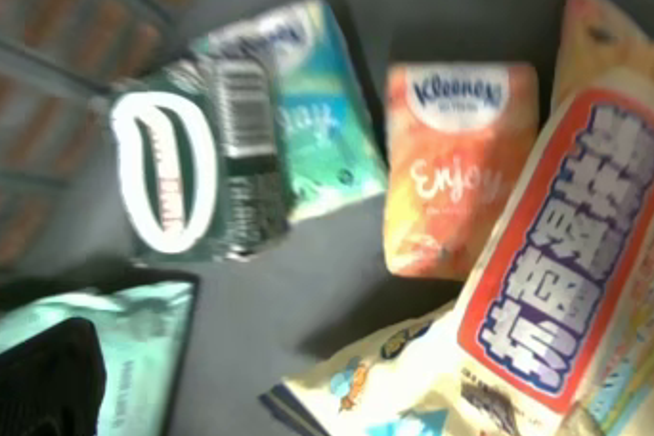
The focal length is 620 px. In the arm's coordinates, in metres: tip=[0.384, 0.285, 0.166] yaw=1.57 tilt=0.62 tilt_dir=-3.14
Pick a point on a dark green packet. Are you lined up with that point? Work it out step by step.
Dark green packet: pixel (203, 184)
Spot straight below the gripper: (392, 288)
Gap right in the image ≈ -0.058 m
Gap up in the image ≈ 0.034 m
Image right, in the arm's axes = (cos(yaw), sin(yaw)) = (cos(1.57), sin(1.57)) = (0.001, 1.000)
Image up, in the arm's axes = (-sin(yaw), cos(yaw)) = (-1.000, 0.001)
Move = gap right × image right + gap up × image up = -0.058 × (0.001, 1.000) + 0.034 × (-1.000, 0.001) = (-0.034, -0.058) m
Target = tip + move = (0.384, 0.285) + (-0.034, -0.058) = (0.350, 0.227) m
Distance to move = √((-0.034)² + (-0.058)²) = 0.067 m
Lined up (within 0.02 m)? 0.067 ≥ 0.02, so no
